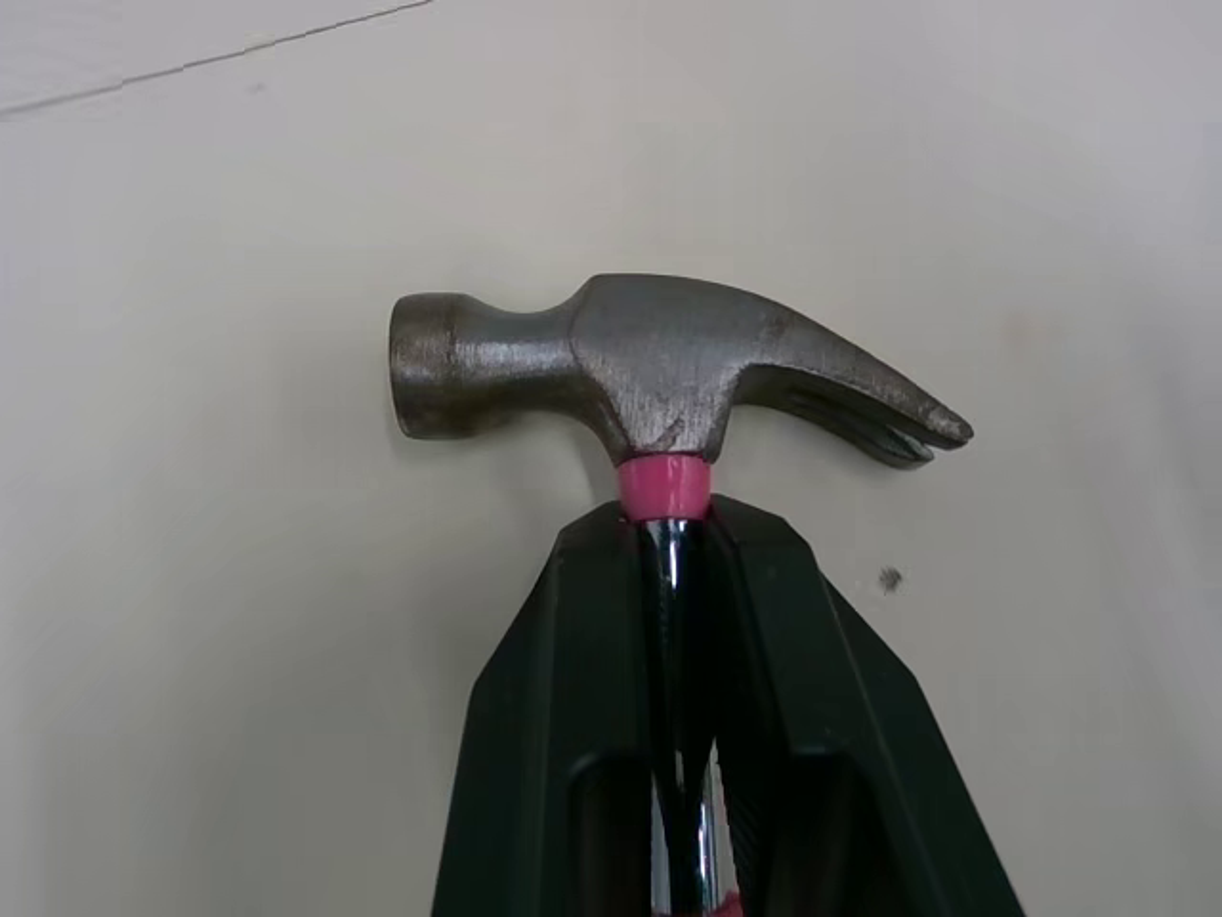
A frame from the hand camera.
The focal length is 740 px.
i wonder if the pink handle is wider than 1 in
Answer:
no
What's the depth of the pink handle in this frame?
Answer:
about 3.6 in
